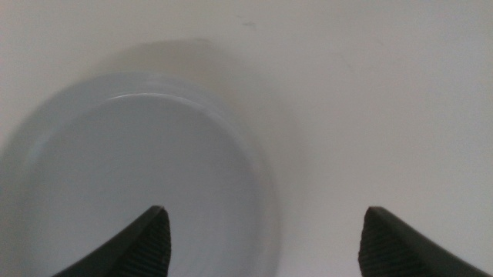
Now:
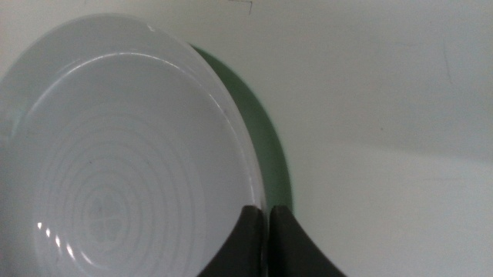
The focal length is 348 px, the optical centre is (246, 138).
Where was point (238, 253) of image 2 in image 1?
on the gripper
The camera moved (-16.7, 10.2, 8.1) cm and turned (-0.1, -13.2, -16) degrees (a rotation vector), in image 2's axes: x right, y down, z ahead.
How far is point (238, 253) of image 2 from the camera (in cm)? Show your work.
In image 1: it moves with the camera, so can't triangulate
Depth by eye ≈ 8.4 cm
